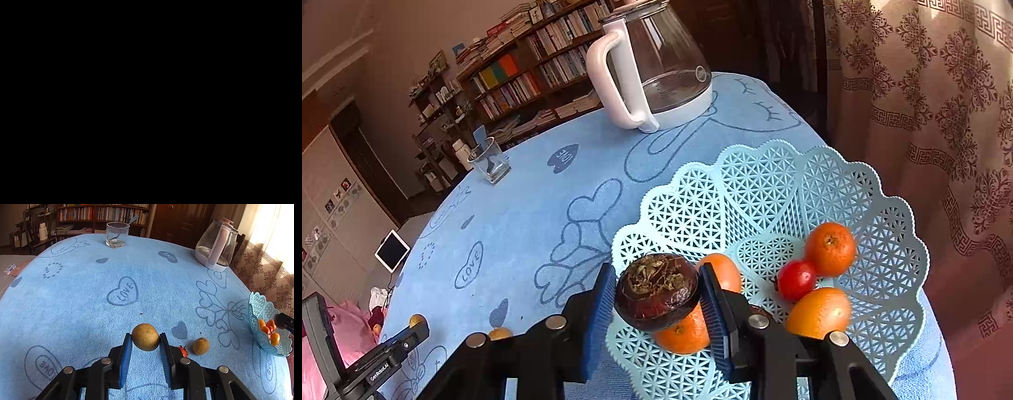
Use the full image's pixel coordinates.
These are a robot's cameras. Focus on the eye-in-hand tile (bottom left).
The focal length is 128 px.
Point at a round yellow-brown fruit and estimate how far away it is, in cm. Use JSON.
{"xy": [145, 336], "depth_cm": 10.8}
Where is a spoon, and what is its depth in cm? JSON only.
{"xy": [134, 219], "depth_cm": 31.7}
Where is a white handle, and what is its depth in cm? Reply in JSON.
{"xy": [216, 250], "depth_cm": 32.7}
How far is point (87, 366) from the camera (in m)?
0.14
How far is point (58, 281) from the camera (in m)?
0.22
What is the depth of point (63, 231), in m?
1.58
